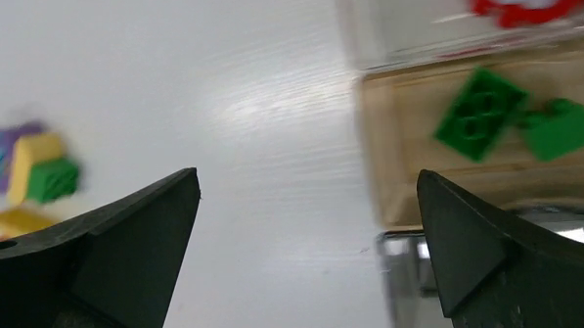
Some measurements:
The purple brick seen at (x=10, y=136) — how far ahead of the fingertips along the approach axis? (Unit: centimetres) Roughly 13.2 centimetres.
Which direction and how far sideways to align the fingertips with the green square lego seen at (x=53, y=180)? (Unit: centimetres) Estimate: 22.7 centimetres to the left.
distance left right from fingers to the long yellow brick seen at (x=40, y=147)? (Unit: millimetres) Close to 244 millimetres to the left.
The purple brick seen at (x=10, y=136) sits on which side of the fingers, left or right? Left!
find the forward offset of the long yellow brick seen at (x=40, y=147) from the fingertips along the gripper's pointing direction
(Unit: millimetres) 121 millimetres or so.
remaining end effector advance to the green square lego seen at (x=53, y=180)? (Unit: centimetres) I'd say 9.5 centimetres.
